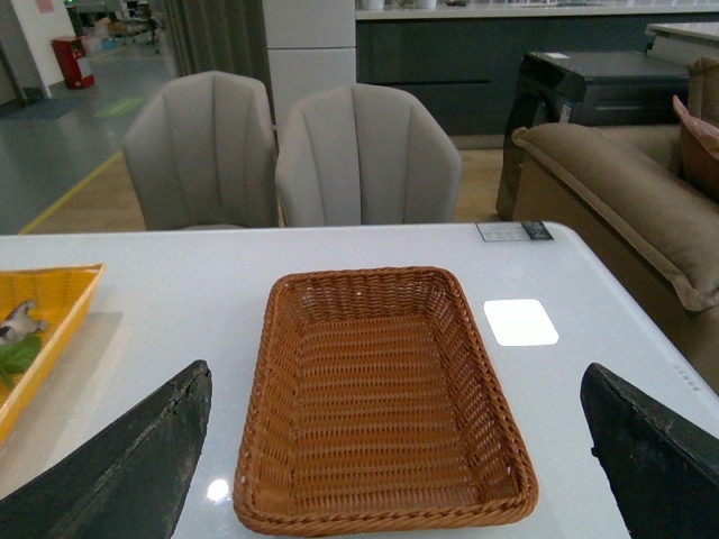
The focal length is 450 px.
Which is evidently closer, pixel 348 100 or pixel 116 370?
pixel 116 370

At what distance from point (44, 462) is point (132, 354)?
159mm

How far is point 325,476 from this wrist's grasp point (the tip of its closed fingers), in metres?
0.364

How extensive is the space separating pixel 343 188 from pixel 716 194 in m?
0.949

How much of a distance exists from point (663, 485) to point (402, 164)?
1.092 meters

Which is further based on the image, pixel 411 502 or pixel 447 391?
pixel 447 391

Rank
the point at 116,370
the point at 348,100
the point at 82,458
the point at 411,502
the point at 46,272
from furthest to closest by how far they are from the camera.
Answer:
the point at 348,100 → the point at 46,272 → the point at 116,370 → the point at 411,502 → the point at 82,458

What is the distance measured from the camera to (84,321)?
63.4 centimetres

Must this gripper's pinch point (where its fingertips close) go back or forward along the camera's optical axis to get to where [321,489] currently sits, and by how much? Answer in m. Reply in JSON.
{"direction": "forward", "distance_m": 0.308}

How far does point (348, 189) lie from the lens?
3.788 feet

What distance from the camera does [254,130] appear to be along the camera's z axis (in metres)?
1.277

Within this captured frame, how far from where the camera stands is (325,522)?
33.2 centimetres

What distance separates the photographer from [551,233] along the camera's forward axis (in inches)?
33.82

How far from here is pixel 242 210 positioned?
56.06 inches

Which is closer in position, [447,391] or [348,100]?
[447,391]

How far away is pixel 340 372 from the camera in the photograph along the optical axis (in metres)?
0.530

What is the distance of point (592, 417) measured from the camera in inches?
3.74

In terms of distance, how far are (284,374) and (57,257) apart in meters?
0.552

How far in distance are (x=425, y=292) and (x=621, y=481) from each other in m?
0.529

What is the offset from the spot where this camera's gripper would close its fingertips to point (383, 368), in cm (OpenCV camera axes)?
(2.1, 9.1, 43.6)

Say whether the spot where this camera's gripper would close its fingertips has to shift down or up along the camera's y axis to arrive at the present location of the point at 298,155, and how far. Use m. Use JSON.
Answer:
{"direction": "up", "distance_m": 0.304}

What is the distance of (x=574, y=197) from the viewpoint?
1.321 m

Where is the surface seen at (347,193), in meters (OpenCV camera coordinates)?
(-0.030, -0.209, 1.159)

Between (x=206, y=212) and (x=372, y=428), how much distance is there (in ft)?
3.932

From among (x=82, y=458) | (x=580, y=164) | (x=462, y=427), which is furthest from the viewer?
(x=580, y=164)

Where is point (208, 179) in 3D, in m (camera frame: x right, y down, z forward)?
(-0.480, -0.304, 1.420)

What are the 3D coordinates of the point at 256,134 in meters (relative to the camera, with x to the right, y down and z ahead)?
(-0.293, -0.401, 1.275)
